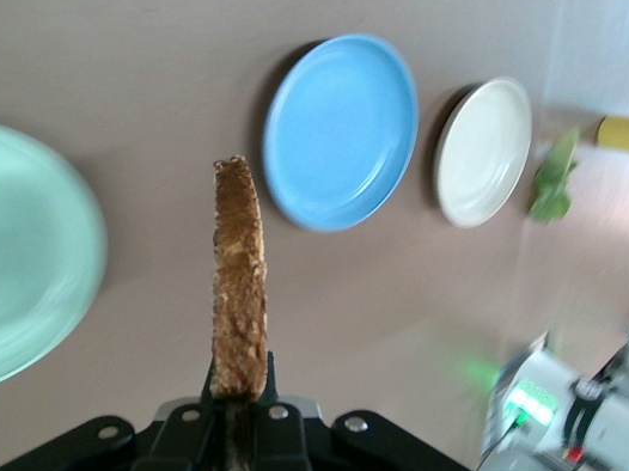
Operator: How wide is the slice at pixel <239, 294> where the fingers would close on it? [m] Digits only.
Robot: 0.013
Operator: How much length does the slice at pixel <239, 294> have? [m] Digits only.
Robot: 0.072
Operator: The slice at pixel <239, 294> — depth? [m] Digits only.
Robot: 0.115
